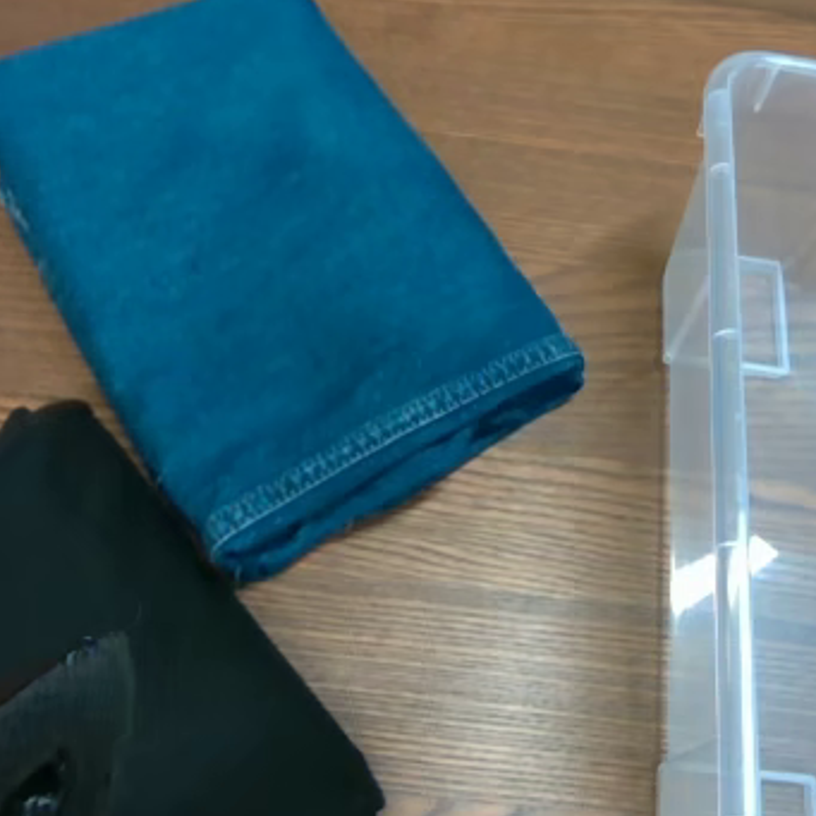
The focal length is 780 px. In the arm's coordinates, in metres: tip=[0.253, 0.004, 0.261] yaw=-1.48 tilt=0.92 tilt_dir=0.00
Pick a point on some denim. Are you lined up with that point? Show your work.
Denim: pixel (324, 343)
Where the gripper would land if lowered straight down: (426, 752)
Error right in the image ≈ -0.055 m
Error up in the image ≈ 0.164 m
Image right, in the arm's axes = (cos(yaw), sin(yaw)) = (cos(-1.48), sin(-1.48)) = (0.091, -0.996)
Image up, in the arm's axes = (-sin(yaw), cos(yaw)) = (0.996, 0.091)
Move = error right × image right + error up × image up = -0.055 × (0.091, -0.996) + 0.164 × (0.996, 0.091) = (0.158, 0.070) m
New position = tip + move = (0.253, 0.004) + (0.158, 0.070) = (0.411, 0.074) m
Length of the move = √(0.158² + 0.070²) = 0.173 m
Lined up (within 0.02 m)? 0.173 ≥ 0.02, so no
